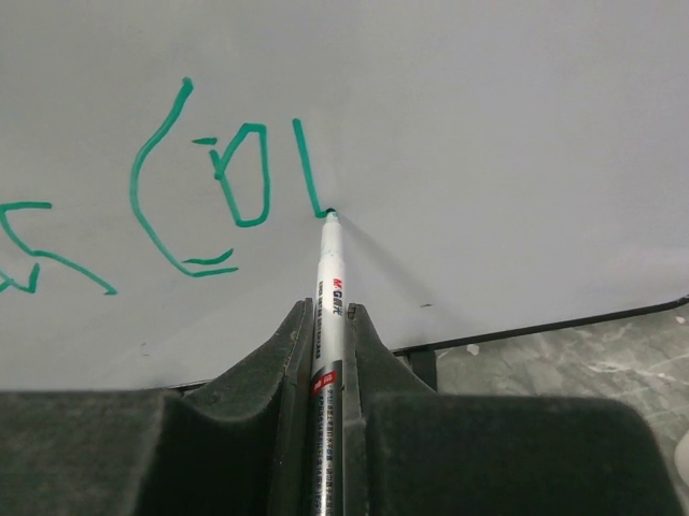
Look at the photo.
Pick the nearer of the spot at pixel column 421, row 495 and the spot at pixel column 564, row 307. The spot at pixel column 421, row 495.
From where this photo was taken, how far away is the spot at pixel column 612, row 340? About 27.1 cm.
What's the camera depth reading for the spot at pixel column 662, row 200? About 20.0 cm.
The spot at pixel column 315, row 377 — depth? About 11.4 cm.
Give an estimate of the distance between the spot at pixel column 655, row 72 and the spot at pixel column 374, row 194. About 10.7 cm.
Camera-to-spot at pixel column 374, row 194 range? About 18.7 cm.
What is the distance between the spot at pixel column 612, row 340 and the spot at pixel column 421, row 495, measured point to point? About 28.7 cm.
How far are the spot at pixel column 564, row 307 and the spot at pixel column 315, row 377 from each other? About 18.3 cm.
